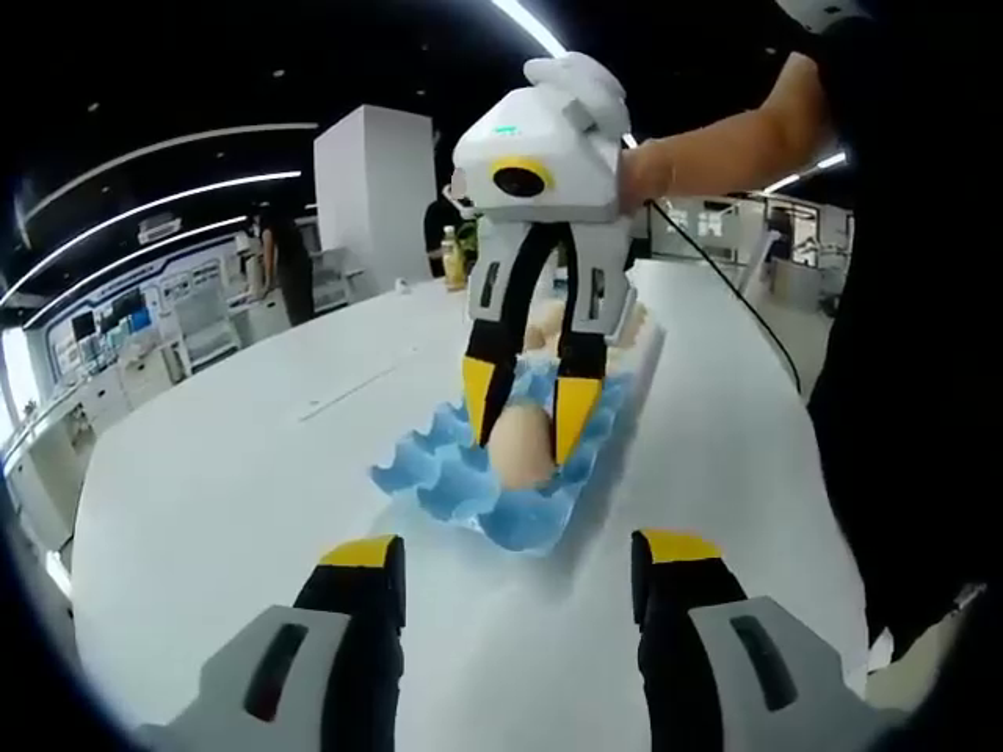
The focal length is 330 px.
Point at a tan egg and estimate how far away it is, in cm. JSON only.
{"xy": [521, 453], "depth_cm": 16.8}
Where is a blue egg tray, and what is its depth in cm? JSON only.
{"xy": [436, 469], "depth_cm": 22.2}
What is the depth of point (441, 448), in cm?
23.2
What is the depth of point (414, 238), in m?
3.15
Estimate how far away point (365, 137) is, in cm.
233.4
